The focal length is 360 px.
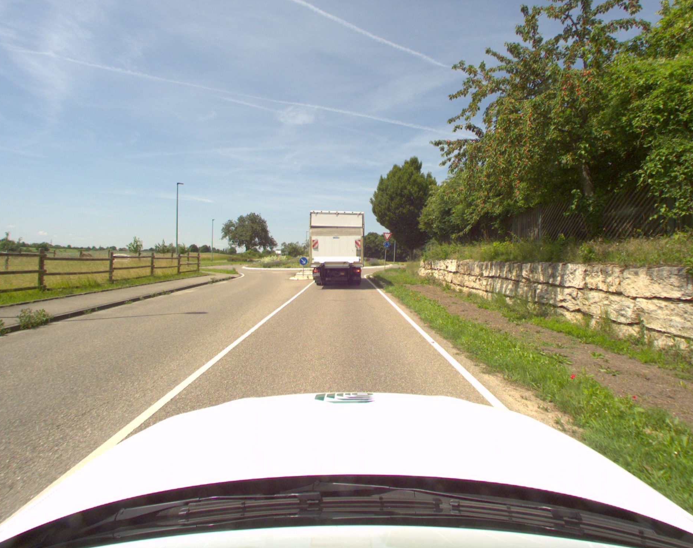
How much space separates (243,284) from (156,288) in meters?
5.31

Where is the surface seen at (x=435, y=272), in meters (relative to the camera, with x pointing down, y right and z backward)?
(-0.11, 4.62, -19.07)

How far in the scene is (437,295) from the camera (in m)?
14.3

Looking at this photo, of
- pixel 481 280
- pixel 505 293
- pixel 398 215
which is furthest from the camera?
pixel 398 215

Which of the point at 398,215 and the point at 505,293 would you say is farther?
the point at 398,215

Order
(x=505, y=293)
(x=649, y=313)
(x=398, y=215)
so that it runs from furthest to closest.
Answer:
(x=398, y=215), (x=505, y=293), (x=649, y=313)

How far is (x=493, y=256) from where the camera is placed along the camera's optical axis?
1282 centimetres

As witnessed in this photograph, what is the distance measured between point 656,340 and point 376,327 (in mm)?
4668

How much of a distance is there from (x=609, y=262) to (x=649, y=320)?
5.12ft

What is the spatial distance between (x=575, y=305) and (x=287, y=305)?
24.4ft

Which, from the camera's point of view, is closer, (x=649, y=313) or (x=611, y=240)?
(x=649, y=313)

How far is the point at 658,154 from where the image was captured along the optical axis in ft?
22.0

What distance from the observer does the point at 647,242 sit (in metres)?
7.35

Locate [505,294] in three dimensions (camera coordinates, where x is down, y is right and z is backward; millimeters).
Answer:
(603, 4718, -10892)

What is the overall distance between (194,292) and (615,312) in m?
14.3

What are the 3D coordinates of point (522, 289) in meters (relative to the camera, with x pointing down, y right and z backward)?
(0.40, 4.77, -9.93)

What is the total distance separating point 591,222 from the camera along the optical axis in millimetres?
8595

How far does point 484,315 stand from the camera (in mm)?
9470

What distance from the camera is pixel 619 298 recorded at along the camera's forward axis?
660 cm

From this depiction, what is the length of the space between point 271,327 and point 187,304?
16.6ft

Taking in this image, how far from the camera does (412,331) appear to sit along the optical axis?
24.1 feet

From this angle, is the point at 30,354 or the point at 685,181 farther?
the point at 685,181

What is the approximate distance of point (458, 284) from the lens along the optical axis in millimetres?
15542
